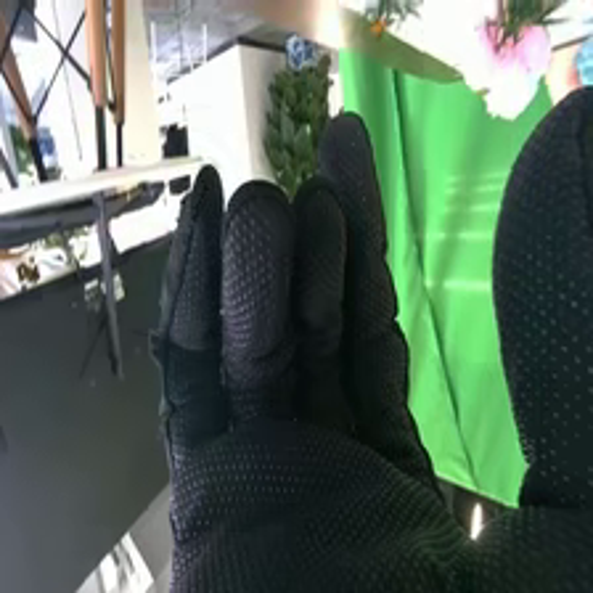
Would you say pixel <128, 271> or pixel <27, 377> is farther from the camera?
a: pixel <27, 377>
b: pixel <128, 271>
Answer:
b: pixel <128, 271>
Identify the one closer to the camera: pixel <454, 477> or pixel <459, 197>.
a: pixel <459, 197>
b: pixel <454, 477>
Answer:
a: pixel <459, 197>
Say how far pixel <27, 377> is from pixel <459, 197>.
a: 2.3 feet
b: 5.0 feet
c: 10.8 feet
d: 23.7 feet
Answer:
b: 5.0 feet
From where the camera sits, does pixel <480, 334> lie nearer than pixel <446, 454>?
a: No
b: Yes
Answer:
b: Yes
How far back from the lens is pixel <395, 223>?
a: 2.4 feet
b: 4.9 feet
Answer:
b: 4.9 feet
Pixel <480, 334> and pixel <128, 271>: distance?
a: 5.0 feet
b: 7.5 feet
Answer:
a: 5.0 feet
